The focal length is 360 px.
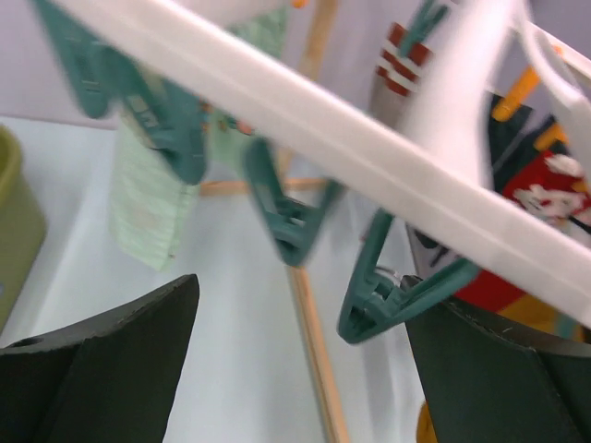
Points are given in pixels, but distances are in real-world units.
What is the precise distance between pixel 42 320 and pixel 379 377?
460 mm

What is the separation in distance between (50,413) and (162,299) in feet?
0.143

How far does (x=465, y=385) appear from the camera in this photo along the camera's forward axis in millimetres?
92

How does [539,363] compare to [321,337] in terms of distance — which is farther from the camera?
[321,337]

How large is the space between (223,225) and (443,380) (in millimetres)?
504

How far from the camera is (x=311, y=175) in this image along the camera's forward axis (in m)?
0.658

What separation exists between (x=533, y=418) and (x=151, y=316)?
90 millimetres

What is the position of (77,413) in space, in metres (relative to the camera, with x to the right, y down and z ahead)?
(-0.043, 0.037, 0.069)

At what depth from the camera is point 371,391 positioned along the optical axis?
508 millimetres

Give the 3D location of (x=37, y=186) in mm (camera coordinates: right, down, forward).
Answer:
(-399, -57, 542)

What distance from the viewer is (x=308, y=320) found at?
0.508 m

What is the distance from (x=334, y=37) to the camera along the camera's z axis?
556 mm

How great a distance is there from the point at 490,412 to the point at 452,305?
2.8 centimetres

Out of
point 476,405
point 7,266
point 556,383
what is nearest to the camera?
point 556,383

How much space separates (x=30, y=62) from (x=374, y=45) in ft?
1.857

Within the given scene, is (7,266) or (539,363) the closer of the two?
(539,363)

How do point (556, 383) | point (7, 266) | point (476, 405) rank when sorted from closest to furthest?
1. point (556, 383)
2. point (476, 405)
3. point (7, 266)

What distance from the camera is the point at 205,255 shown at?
1.801 ft

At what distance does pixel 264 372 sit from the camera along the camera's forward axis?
489 mm

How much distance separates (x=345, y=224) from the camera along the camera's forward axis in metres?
0.630

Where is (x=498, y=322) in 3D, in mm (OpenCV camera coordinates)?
(48, 24, 86)

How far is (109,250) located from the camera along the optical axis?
520mm

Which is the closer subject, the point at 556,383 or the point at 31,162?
the point at 556,383
